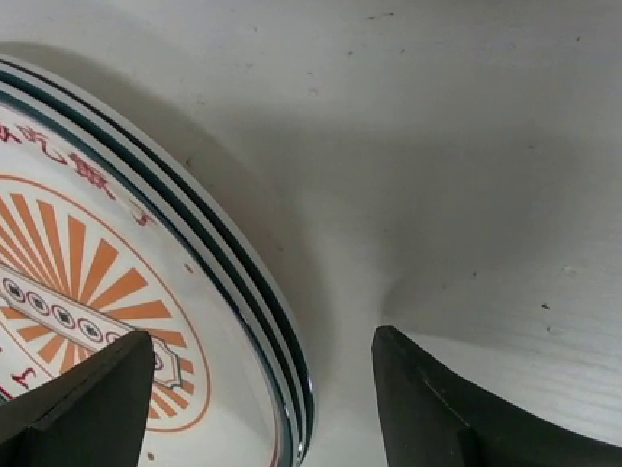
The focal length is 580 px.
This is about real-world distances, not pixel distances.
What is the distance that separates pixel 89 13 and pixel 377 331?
0.10 meters

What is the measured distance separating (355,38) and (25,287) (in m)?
0.15

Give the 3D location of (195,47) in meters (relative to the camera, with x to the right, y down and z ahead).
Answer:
(-0.026, -0.042, 0.131)

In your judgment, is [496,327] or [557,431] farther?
[496,327]

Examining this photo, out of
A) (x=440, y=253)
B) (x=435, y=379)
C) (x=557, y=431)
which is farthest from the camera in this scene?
(x=440, y=253)

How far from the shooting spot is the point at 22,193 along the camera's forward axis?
0.550 ft

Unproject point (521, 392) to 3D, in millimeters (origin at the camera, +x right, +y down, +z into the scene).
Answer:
(53, 40, 144)

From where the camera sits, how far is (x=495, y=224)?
0.399 ft

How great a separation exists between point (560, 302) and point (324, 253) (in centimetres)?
5.6

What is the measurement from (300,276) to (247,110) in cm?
4.7

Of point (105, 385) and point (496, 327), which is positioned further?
point (496, 327)

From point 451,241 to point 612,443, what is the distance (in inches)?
2.61

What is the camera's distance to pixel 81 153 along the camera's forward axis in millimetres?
126

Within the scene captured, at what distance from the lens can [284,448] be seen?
160 millimetres

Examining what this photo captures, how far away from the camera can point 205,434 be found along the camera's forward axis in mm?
196

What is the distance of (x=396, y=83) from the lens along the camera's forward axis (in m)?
0.11

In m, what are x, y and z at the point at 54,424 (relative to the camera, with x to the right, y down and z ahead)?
(-0.039, 0.029, 0.082)

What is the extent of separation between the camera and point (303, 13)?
0.12 m

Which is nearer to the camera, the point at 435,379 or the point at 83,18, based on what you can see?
the point at 435,379

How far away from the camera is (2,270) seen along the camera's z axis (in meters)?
0.20

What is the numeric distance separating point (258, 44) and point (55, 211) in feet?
0.27

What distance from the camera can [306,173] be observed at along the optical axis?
0.14 metres

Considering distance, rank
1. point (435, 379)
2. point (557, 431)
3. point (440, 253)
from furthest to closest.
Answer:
point (440, 253) → point (435, 379) → point (557, 431)
